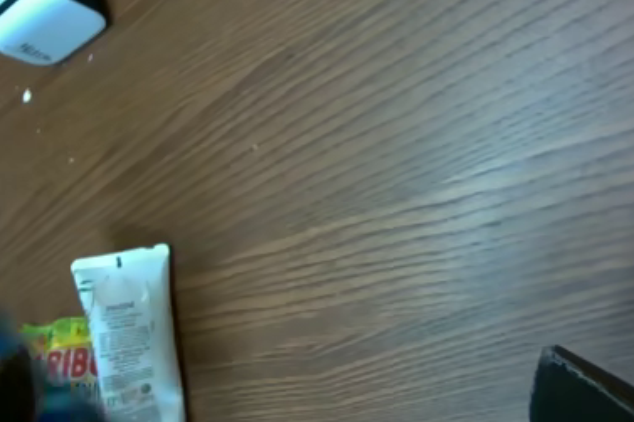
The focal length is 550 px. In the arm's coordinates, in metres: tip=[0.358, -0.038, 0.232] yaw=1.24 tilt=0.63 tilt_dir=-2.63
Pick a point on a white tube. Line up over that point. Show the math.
White tube: pixel (123, 279)
Where the gripper would land: (490, 230)
Error right in the image ≈ -0.256 m
Error up in the image ≈ -0.052 m
Image right, in the arm's axes = (cos(yaw), sin(yaw)) = (cos(1.24), sin(1.24)) = (0.325, 0.946)
Image up, in the arm's axes = (-sin(yaw), cos(yaw)) = (-0.946, 0.325)
Move = error right · image right + error up · image up = -0.256 · (0.325, 0.946) + (-0.052) · (-0.946, 0.325) = (-0.034, -0.259) m
Target = tip + move = (0.358, -0.038) + (-0.034, -0.259) = (0.324, -0.297) m
Distance to move = √((-0.034)² + (-0.259)²) = 0.261 m
Lined up to begin with (within 0.02 m)? 0.261 ≥ 0.02, so no
